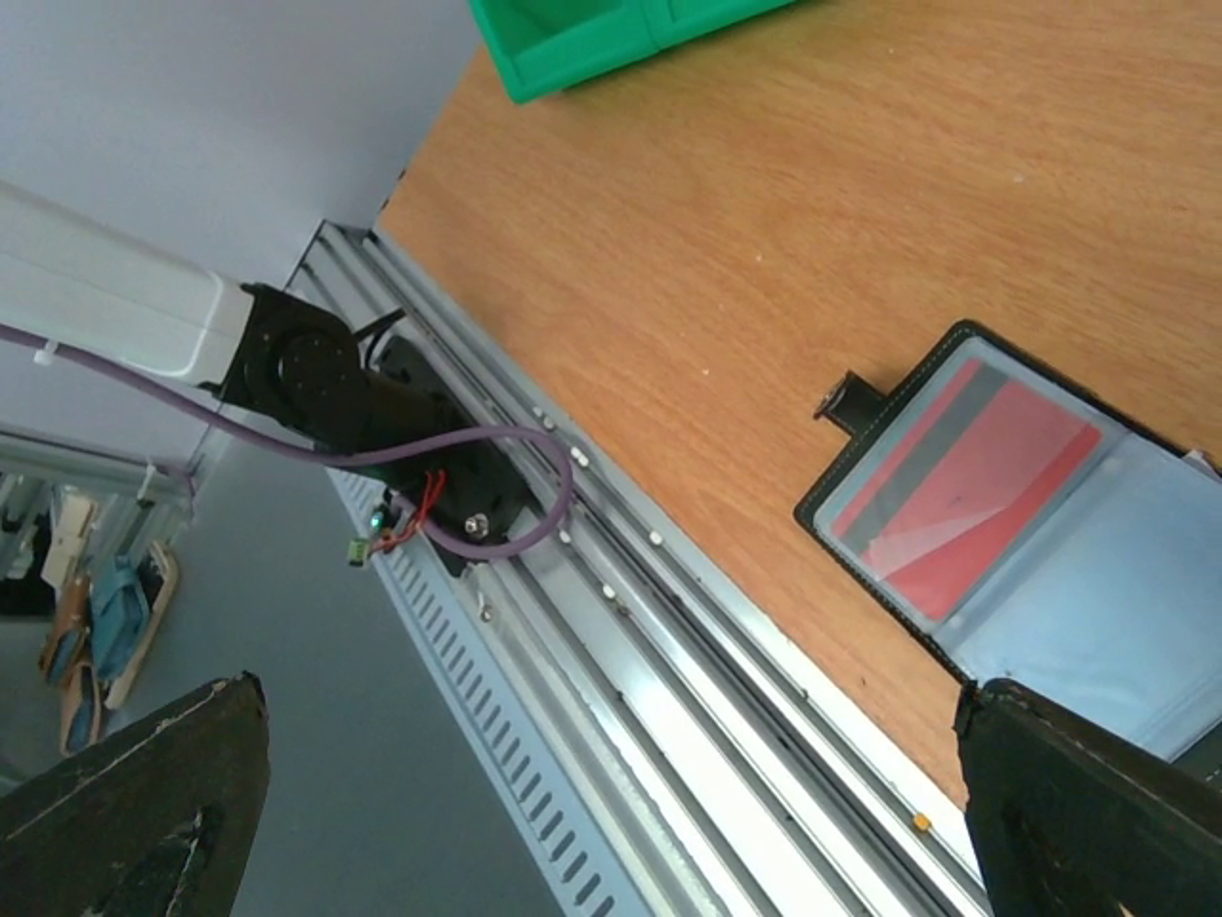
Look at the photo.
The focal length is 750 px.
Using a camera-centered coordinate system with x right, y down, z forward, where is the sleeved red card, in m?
0.136, 0.000, 0.265
